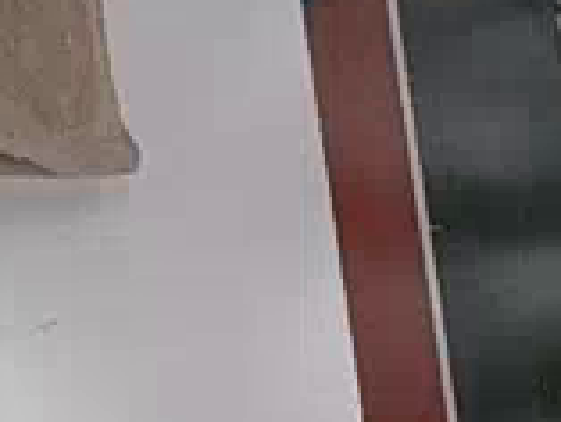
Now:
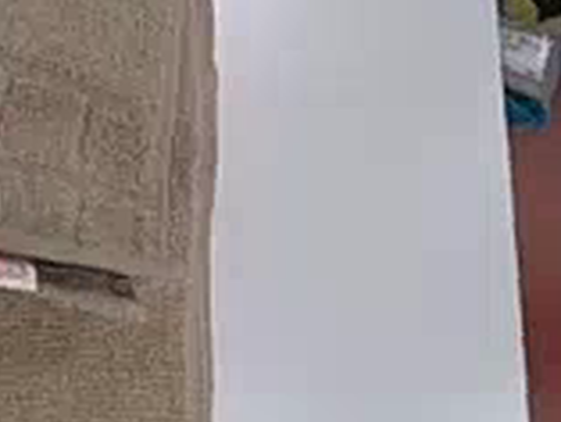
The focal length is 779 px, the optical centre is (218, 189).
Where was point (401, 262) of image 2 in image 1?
out of view
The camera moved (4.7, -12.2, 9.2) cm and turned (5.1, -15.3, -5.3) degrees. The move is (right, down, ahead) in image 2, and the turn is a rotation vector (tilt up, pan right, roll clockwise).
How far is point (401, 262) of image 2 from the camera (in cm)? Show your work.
Same point in image 1: out of view, so can't triangulate
Depth ≈ 37.3 cm
